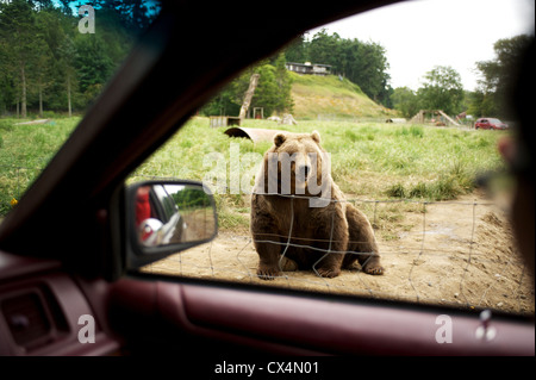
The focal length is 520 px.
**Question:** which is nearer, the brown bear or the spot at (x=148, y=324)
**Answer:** The spot at (x=148, y=324) is closest.

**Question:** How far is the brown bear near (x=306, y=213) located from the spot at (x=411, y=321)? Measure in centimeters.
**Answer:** Estimated: 245 cm.

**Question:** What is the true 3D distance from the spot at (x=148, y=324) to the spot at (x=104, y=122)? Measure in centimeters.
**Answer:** I get 90 cm.

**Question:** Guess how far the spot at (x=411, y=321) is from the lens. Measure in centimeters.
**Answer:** Around 205 cm.

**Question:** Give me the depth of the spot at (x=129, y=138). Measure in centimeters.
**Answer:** The spot at (x=129, y=138) sits about 195 cm away.

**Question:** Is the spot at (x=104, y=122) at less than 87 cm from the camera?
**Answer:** No.

